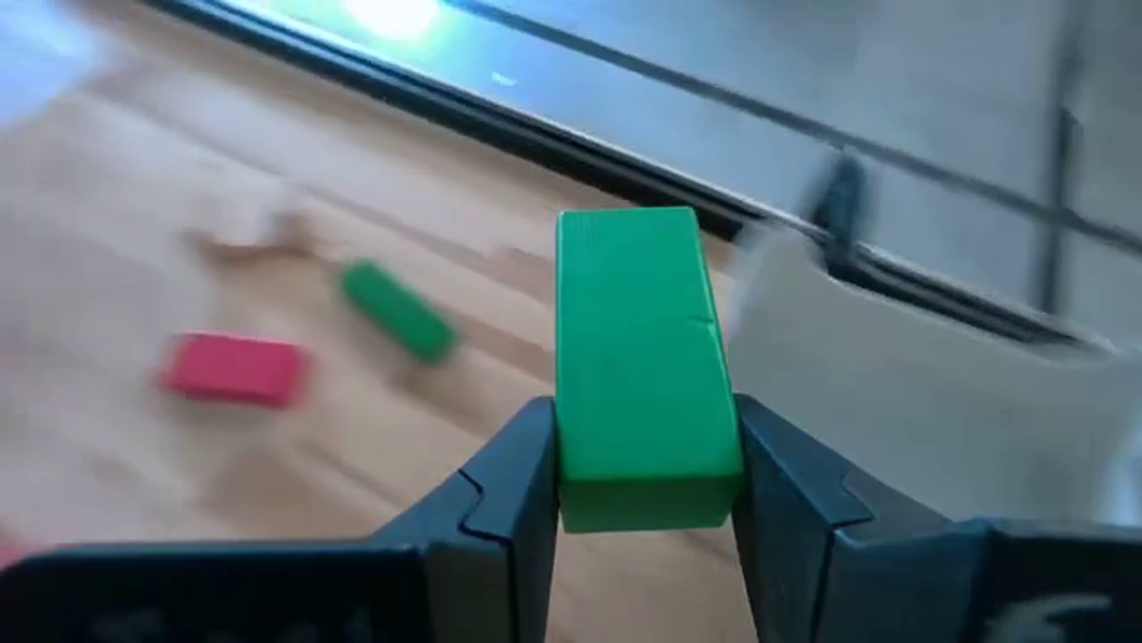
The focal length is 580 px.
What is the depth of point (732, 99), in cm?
183.3
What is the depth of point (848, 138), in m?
1.754
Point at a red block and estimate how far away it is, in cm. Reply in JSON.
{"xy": [232, 368], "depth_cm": 29.4}
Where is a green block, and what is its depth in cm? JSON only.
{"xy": [645, 399], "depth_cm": 10.0}
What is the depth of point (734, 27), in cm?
202.1
